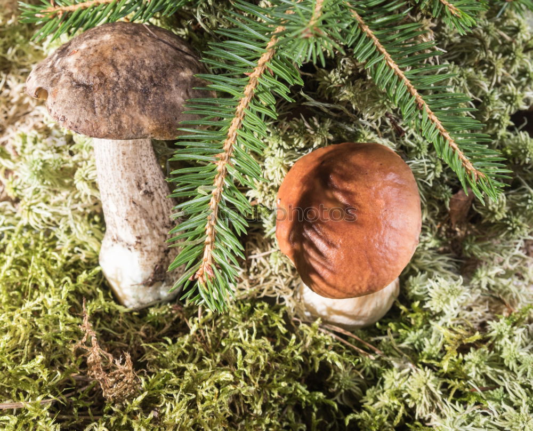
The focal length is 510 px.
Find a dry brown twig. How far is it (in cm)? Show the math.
Pixel: (107, 366)
Endpoints: (83, 298), (128, 397)
Apparent size = √((128 - 83)² + (397 - 298)²) = 109 px
Real size ≈ 4.9 cm
Depth = focal length × real size / apparent size = 510 × 4.9 / 109 = 22.9 cm
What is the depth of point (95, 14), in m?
0.207
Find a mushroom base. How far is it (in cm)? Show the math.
Pixel: (135, 222)
Endpoints: (124, 140), (145, 305)
Apparent size = √((145 - 124)² + (305 - 140)²) = 166 px
Real size ≈ 8.3 cm
Depth = focal length × real size / apparent size = 510 × 8.3 / 166 = 25.5 cm
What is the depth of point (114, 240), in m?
0.262
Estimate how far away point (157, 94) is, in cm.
20.5
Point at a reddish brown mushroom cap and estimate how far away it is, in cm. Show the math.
Pixel: (349, 218)
Endpoints: (335, 297), (362, 143)
Apparent size = √((362 - 335)² + (297 - 143)²) = 156 px
Real size ≈ 6.5 cm
Depth = focal length × real size / apparent size = 510 × 6.5 / 156 = 21.2 cm
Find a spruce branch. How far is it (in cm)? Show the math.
Pixel: (226, 158)
Endpoints: (194, 279), (279, 25)
Apparent size = √((279 - 194)² + (279 - 25)²) = 268 px
Real size ≈ 9.7 cm
Depth = focal length × real size / apparent size = 510 × 9.7 / 268 = 18.5 cm
